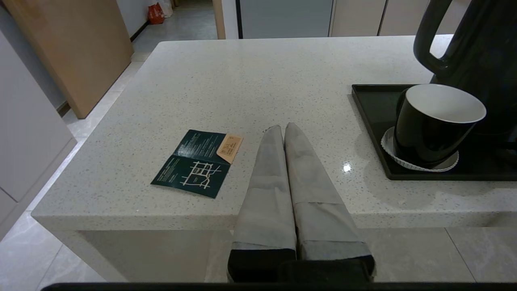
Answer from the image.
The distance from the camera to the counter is 604 mm.
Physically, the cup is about 115 mm in length.
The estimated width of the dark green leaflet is 94 mm.
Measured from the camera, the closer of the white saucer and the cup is the cup.
